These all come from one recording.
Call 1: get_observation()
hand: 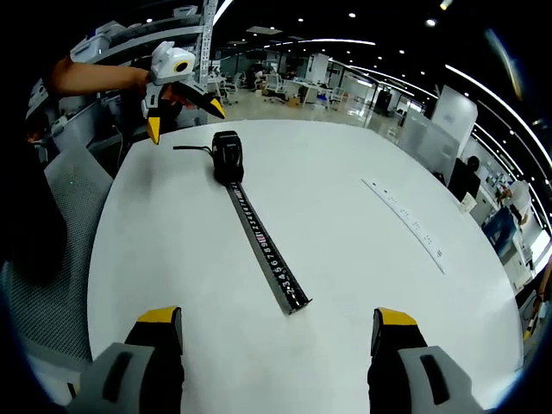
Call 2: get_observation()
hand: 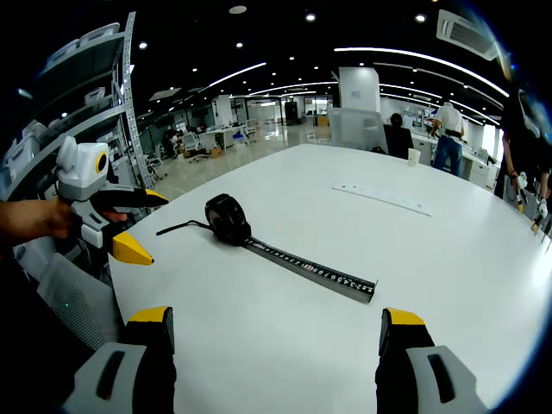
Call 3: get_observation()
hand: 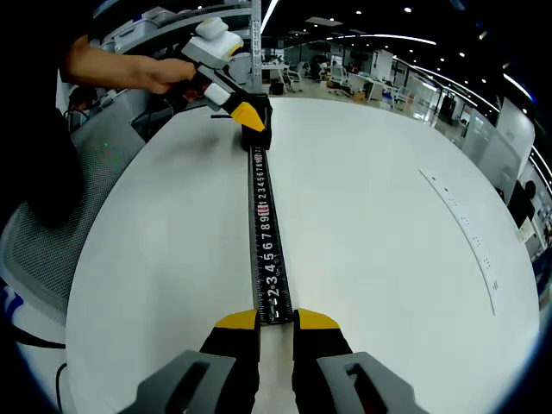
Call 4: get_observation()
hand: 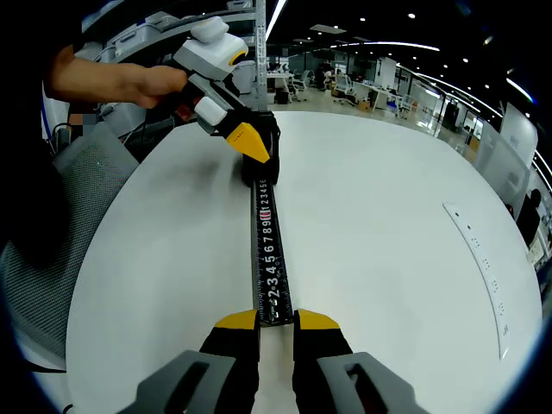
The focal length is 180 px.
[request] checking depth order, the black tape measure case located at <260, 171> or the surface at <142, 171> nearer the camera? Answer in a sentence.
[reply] The black tape measure case located at <260, 171> is closer to the camera.
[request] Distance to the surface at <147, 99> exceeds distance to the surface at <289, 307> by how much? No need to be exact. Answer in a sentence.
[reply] That's about 4cm.
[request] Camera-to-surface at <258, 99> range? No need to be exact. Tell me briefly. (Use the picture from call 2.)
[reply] About 508cm from the camera.
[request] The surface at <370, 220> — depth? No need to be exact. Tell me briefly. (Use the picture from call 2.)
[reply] 36cm, roughly.
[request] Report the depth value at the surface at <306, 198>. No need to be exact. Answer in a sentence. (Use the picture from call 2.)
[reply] It's about 46cm away.
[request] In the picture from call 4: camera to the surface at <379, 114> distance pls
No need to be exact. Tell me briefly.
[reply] Estimated at 326cm.
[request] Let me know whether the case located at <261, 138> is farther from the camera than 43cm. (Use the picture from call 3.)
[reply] No.
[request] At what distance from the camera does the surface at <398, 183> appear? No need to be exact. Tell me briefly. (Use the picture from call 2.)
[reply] Depth: 51cm.
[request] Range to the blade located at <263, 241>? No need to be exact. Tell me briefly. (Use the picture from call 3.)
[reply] Looks like 15cm.
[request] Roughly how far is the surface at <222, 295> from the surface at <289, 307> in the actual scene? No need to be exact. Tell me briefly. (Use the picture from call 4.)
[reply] 6cm
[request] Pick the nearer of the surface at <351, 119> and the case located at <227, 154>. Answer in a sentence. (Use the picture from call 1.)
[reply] It's the case located at <227, 154>.
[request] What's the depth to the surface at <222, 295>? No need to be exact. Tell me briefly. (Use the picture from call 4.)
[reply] Looks like 14cm.
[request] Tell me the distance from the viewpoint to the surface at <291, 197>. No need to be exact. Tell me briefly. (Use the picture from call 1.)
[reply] 32cm.
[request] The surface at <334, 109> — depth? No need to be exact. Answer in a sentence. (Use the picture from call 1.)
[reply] I'd estimate 416cm.
